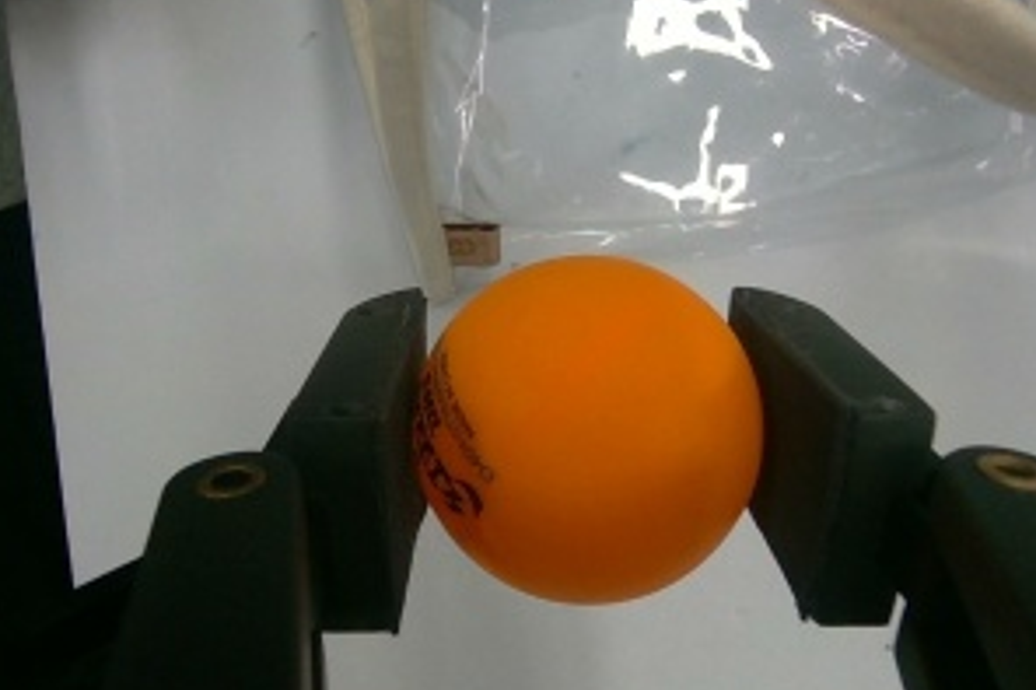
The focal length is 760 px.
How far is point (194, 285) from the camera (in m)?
0.303
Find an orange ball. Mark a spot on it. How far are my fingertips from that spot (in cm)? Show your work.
Where the fingertips would meet: pixel (583, 411), depth ≈ 11.2 cm
Orange ball: pixel (589, 408), depth ≈ 8.4 cm
Forward = object depth - fingertip depth = 8.4 - 11.2 = -2.8 cm
Right of the fingertips ≈ -0.2 cm
Down from the fingertips ≈ -0.2 cm
Distance = √(forward² + right² + down²) = √((-2.8)² + (-0.2)² + (-0.2)²) = 2.8 cm
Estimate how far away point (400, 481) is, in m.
0.085
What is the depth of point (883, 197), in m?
0.275
